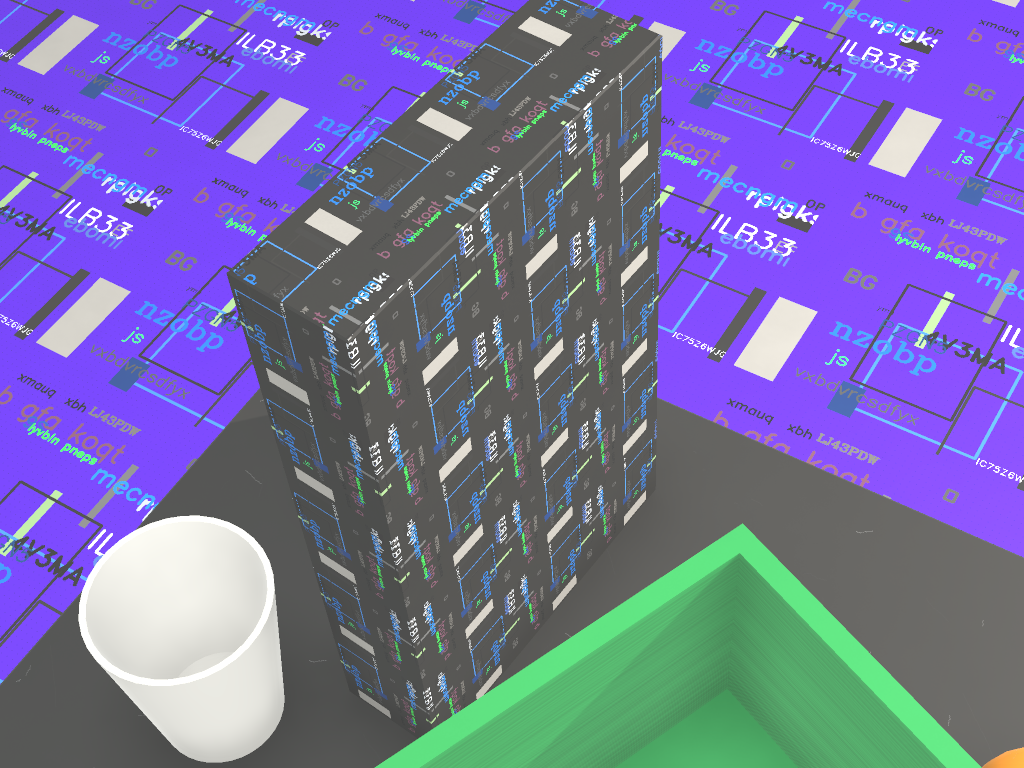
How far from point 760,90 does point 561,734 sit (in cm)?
175.7

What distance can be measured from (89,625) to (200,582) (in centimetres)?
6.7

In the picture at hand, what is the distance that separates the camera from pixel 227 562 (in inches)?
28.74

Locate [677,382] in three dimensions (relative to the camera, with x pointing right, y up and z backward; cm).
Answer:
(20.2, 0.2, -199.3)

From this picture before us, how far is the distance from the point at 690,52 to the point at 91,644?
1.837m

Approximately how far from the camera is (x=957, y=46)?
2.338 meters

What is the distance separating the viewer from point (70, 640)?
2.608ft

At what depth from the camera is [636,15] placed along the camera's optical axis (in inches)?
95.40

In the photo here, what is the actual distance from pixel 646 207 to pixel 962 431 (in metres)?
1.357

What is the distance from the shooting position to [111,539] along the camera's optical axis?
190.0 cm

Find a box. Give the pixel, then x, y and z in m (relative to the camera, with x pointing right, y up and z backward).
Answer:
(471, 354), at (-0.015, 0.011, -0.589)

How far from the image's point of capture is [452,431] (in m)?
0.606

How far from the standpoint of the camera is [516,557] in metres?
0.715

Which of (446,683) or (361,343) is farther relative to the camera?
(446,683)

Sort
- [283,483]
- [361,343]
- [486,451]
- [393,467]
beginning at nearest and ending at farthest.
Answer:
[361,343]
[393,467]
[486,451]
[283,483]

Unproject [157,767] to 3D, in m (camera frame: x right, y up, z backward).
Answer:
(-0.163, -0.176, -0.750)

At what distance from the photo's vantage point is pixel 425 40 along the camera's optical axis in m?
2.417

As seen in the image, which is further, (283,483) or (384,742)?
(283,483)
